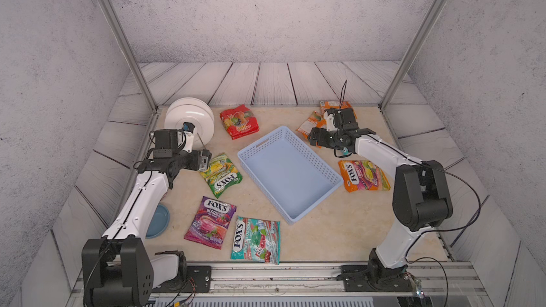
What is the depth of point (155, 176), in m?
0.557
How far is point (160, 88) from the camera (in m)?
1.186
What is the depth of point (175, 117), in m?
0.964
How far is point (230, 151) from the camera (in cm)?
106.7
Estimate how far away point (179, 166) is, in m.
0.697
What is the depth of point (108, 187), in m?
0.897
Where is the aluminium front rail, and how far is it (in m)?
(293, 280), 0.755 m
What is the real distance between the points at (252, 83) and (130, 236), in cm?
85.4
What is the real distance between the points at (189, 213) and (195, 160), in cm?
25.4
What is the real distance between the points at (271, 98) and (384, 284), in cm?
85.0
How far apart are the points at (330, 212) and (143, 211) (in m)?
0.659
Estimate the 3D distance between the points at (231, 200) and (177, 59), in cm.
63.8
